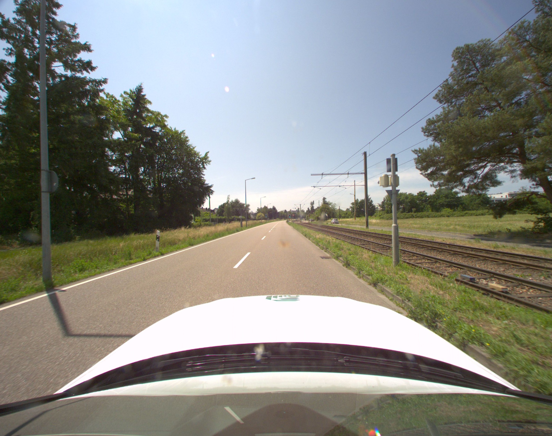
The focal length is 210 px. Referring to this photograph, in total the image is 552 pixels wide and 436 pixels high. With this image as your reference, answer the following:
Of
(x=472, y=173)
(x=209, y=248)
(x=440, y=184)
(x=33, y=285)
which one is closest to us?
(x=33, y=285)

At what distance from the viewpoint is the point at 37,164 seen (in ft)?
52.5

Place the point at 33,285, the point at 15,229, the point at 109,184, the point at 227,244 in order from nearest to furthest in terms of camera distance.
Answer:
the point at 33,285 → the point at 227,244 → the point at 109,184 → the point at 15,229

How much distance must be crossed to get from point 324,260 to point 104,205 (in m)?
24.2

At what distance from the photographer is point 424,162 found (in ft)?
56.5

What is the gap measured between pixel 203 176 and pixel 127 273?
32.3 m

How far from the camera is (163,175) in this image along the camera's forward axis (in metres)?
36.6

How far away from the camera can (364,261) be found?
6.54m

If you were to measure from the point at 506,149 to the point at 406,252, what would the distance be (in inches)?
474

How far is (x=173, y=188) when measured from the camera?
31.4m

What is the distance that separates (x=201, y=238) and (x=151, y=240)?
475cm

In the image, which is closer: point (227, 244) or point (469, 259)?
point (469, 259)

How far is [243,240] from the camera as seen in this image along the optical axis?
15484 mm

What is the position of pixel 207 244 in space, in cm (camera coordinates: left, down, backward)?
(464, 175, -1321)

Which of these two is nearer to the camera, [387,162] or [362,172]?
[387,162]

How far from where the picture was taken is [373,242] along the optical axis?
1447 cm

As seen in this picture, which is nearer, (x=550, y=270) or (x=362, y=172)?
(x=550, y=270)

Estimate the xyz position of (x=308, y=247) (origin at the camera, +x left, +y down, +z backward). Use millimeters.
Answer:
(-1507, 1618, -11002)

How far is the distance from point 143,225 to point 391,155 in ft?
102

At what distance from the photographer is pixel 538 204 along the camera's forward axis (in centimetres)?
1700

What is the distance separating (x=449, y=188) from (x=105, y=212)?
3436cm

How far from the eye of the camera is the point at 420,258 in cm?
904

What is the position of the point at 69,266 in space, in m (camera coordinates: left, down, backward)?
(6.49, 1.50, -6.38)
